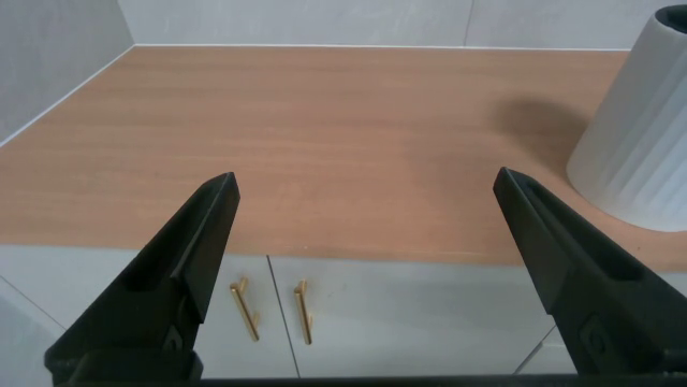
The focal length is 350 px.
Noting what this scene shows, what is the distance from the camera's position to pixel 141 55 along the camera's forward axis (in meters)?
0.765

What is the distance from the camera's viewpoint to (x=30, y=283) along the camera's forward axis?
1.498 ft

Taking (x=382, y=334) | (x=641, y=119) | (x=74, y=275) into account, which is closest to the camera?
(x=641, y=119)

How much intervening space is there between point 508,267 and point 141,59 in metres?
0.812

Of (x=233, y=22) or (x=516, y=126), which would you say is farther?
(x=233, y=22)

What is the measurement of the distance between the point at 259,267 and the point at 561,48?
2.641ft

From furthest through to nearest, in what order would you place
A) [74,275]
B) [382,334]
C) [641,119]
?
[382,334], [74,275], [641,119]

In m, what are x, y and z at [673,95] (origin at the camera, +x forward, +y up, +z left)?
(0.313, 0.092, -0.299)

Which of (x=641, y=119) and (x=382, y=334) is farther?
(x=382, y=334)

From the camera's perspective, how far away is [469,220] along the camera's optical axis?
410 millimetres

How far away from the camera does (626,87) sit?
1.153 ft

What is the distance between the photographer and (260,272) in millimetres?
406

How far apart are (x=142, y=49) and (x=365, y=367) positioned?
84.4 cm

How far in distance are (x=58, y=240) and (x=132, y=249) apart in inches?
3.67

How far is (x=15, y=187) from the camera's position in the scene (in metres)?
0.453

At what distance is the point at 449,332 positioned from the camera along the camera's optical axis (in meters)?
0.522

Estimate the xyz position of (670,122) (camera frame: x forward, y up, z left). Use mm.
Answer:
(322, 70, -305)

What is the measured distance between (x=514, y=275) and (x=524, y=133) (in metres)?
0.257

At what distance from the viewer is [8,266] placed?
1.393ft

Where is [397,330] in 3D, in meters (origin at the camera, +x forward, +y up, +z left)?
(0.523, -0.201, -0.080)

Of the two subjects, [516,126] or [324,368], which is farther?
[324,368]

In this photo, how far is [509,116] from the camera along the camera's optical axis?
1.891ft

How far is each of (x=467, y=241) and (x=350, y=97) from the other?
1.144 feet
